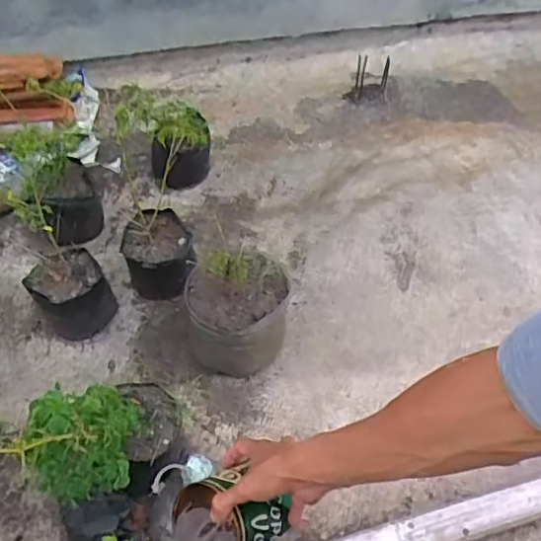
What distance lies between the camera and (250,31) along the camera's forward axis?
2124 mm

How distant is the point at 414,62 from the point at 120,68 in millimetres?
1147

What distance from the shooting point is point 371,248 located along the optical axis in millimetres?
1732

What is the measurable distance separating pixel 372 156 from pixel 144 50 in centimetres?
96.9

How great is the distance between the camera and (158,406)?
119.4 centimetres

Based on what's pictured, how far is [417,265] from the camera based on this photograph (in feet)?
5.581

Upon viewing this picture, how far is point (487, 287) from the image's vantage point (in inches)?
64.75

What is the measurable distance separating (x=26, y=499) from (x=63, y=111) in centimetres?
116.3

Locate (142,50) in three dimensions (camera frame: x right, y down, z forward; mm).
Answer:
(-487, -836, 2198)

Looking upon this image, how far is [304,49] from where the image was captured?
2291 millimetres

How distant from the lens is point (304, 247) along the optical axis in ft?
5.694

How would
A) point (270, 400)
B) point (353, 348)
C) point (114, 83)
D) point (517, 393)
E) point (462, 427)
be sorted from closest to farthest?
point (517, 393), point (462, 427), point (270, 400), point (353, 348), point (114, 83)

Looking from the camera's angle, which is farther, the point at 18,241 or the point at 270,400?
the point at 18,241

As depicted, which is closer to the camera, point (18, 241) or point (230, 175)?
point (18, 241)

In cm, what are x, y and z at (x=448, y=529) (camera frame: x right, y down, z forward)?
(35.6, 51.8, 115.3)

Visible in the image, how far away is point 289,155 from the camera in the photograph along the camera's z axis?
201.3cm

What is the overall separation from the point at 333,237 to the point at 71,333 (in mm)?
794

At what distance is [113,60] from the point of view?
7.131 feet

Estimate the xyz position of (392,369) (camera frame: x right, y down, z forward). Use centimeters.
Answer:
(30.1, 24.5, 142.5)

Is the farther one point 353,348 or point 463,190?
point 463,190

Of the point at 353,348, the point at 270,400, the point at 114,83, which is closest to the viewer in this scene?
the point at 270,400

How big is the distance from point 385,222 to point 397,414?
139.7 centimetres

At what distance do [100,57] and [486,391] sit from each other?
2.136 metres
